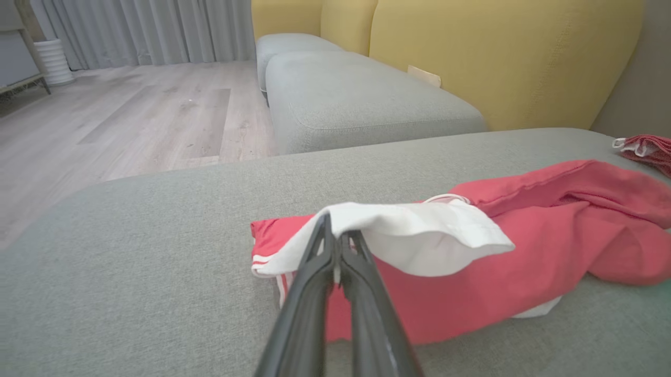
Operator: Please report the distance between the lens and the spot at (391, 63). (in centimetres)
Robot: around 125.7 centimetres
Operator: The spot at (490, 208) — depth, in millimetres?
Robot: around 200 millimetres
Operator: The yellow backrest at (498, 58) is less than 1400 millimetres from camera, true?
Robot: yes
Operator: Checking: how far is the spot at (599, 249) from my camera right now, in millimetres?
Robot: around 194 millimetres
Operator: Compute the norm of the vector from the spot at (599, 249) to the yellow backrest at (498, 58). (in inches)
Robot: around 27.8 inches
